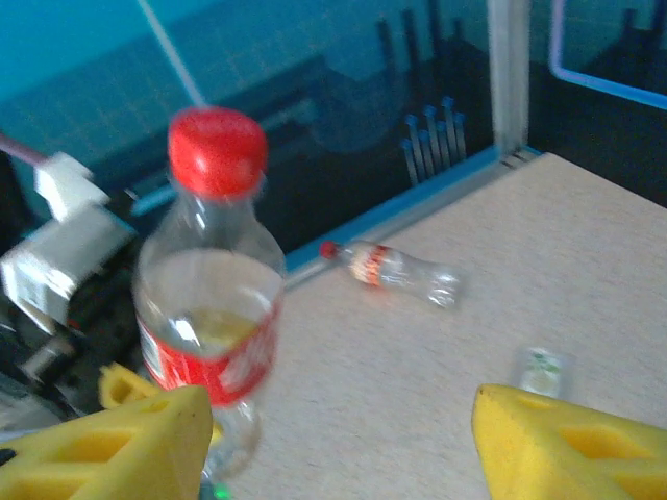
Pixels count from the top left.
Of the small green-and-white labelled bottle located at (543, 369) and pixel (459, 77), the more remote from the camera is pixel (459, 77).
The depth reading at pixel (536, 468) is 66 mm.
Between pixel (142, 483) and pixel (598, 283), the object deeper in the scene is pixel (598, 283).
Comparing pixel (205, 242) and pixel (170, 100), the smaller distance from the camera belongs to pixel (205, 242).
